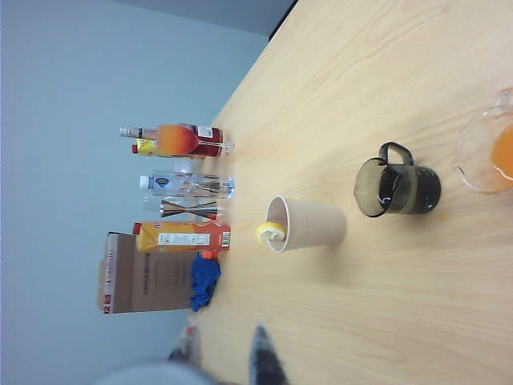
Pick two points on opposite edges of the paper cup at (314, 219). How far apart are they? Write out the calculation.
Real size ~ 9.0 cm
Endpoints: (279, 224), (344, 215)
Size in the image = sqrt((344 - 279)**2 + (224 - 215)**2) = 66 px
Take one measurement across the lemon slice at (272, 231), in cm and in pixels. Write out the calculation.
Real size ~ 4.0 cm
Endpoints: (257, 239), (283, 227)
Size in the image = sqrt((283 - 257)**2 + (239 - 227)**2) = 29 px
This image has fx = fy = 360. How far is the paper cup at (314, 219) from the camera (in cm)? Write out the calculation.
Distance = focal length * real size / size in the image = 360 * 9.0 / 66 = 49.1 cm
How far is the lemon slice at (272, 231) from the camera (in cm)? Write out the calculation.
Distance = focal length * real size / size in the image = 360 * 4.0 / 29 = 49.7 cm
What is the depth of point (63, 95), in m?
1.95
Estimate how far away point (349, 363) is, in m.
0.47
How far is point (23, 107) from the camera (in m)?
1.84
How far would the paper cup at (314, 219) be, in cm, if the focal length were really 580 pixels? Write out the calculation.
Distance = focal length * real size / size in the image = 580 * 9.0 / 66 = 79.1 cm
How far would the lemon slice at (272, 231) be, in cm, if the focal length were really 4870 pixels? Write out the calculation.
Distance = focal length * real size / size in the image = 4870 * 4.0 / 29 = 671.7 cm
